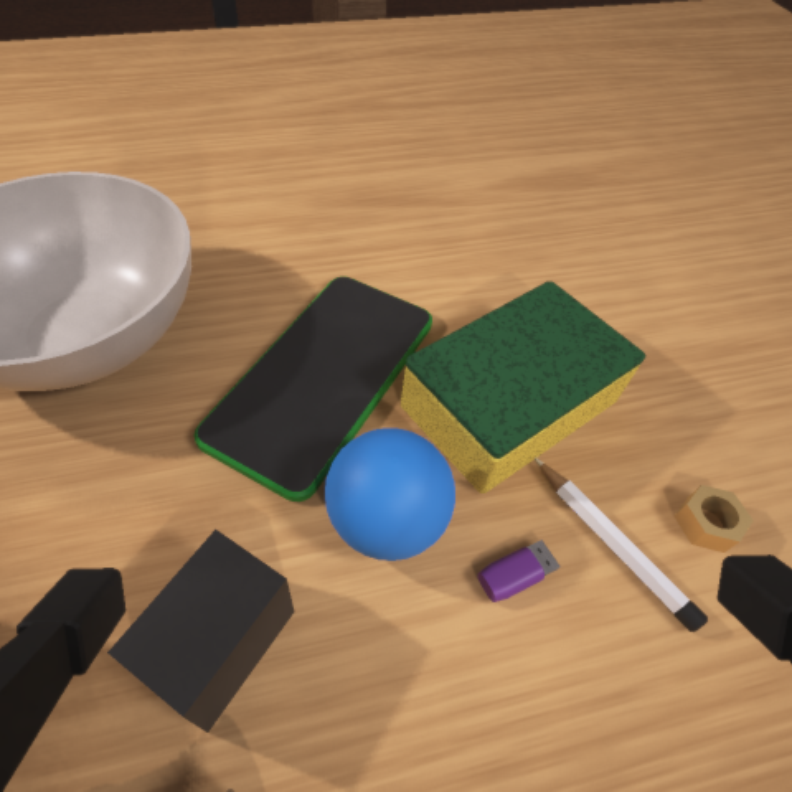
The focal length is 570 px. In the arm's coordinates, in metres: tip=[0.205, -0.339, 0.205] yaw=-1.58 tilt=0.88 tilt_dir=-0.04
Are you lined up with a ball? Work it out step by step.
Ball: pixel (390, 494)
Where the gripper would land if lowered straight down: (378, 711)
Gap right in the picture ~ 0.003 m
Gap up in the picture ~ 0.067 m
Picture right, in the arm's axes = (cos(yaw), sin(yaw)) = (cos(-1.58), sin(-1.58)) = (-0.009, -1.000)
Picture up, in the arm's axes = (-sin(yaw), cos(yaw)) = (1.000, -0.009)
Move = gap right * picture right + gap up * picture up = 0.003 * (-0.009, -1.000) + 0.067 * (1.000, -0.009) = (0.067, -0.004) m
Target = tip + move = (0.205, -0.339) + (0.067, -0.004) = (0.272, -0.343) m
Length of the move = sqrt(0.067**2 + (-0.004)**2) = 0.067 m
Lined up (within 0.02 m)? 0.067 >= 0.02, so no
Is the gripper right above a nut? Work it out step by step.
Nut: pixel (721, 510)
Where the gripper would land if lowered straight down: (378, 711)
Gap right in the picture ~ 0.168 m
Gap up in the picture ~ 0.084 m
Picture right, in the arm's axes = (cos(yaw), sin(yaw)) = (cos(-1.58), sin(-1.58)) = (-0.009, -1.000)
Picture up, in the arm's axes = (-sin(yaw), cos(yaw)) = (1.000, -0.009)
Move = gap right * picture right + gap up * picture up = 0.168 * (-0.009, -1.000) + 0.084 * (1.000, -0.009) = (0.082, -0.169) m
Target = tip + move = (0.205, -0.339) + (0.082, -0.169) = (0.287, -0.508) m
Length of the move = sqrt(0.082**2 + (-0.169)**2) = 0.188 m
Lined up (within 0.02 m)? 0.188 >= 0.02, so no
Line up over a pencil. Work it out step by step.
Pencil: pixel (627, 551)
Where the gripper would land if lowered straight down: (378, 711)
Gap right in the picture ~ 0.113 m
Gap up in the picture ~ 0.061 m
Picture right, in the arm's axes = (cos(yaw), sin(yaw)) = (cos(-1.58), sin(-1.58)) = (-0.009, -1.000)
Picture up, in the arm's axes = (-sin(yaw), cos(yaw)) = (1.000, -0.009)
Move = gap right * picture right + gap up * picture up = 0.113 * (-0.009, -1.000) + 0.061 * (1.000, -0.009) = (0.060, -0.114) m
Target = tip + move = (0.205, -0.339) + (0.060, -0.114) = (0.265, -0.453) m
Length of the move = sqrt(0.060**2 + (-0.114)**2) = 0.129 m
Lined up to begin with (within 0.02 m)? 0.129 >= 0.02, so no
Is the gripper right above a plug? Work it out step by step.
Plug: pixel (517, 571)
Where the gripper would land if lowered straight down: (378, 711)
Gap right in the picture ~ 0.062 m
Gap up in the picture ~ 0.053 m
Picture right, in the arm's axes = (cos(yaw), sin(yaw)) = (cos(-1.58), sin(-1.58)) = (-0.009, -1.000)
Picture up, in the arm's axes = (-sin(yaw), cos(yaw)) = (1.000, -0.009)
Move = gap right * picture right + gap up * picture up = 0.062 * (-0.009, -1.000) + 0.053 * (1.000, -0.009) = (0.052, -0.062) m
Target = tip + move = (0.205, -0.339) + (0.052, -0.062) = (0.257, -0.401) m
Length of the move = sqrt(0.052**2 + (-0.062)**2) = 0.081 m
Lined up (within 0.02 m)? 0.081 >= 0.02, so no
